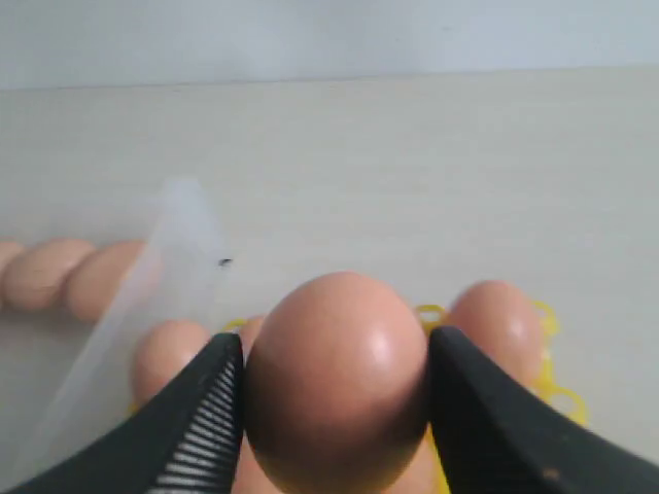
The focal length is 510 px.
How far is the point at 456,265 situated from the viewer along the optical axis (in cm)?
31.7

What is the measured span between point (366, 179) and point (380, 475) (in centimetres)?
29.7

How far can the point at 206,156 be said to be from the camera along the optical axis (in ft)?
1.44

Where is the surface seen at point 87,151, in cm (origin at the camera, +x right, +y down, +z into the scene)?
(-22.4, -7.1, 47.6)

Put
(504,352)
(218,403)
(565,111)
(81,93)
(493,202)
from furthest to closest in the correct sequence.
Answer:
(81,93) > (565,111) > (493,202) > (504,352) > (218,403)

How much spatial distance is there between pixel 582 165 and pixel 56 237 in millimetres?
368

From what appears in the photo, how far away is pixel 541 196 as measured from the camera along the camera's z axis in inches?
13.55

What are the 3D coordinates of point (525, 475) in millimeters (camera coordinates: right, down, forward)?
(25, 32, 65)

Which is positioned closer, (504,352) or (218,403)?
(218,403)

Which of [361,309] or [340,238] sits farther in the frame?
[340,238]

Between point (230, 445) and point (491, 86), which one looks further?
point (491, 86)

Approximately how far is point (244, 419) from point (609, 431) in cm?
20.3

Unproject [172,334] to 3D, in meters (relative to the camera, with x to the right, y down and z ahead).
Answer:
(-0.069, 0.048, 0.226)

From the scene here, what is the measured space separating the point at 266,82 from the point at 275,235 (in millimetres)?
209

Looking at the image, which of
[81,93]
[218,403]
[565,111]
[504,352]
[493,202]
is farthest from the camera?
[81,93]

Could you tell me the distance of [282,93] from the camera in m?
0.49

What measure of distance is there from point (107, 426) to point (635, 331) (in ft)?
0.89

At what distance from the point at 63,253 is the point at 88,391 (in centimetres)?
11.3

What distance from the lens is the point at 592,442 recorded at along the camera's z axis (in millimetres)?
72

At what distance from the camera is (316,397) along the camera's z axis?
96 mm

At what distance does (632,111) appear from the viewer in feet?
1.27

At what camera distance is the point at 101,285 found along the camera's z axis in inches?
11.24

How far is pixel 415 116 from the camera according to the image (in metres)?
0.43
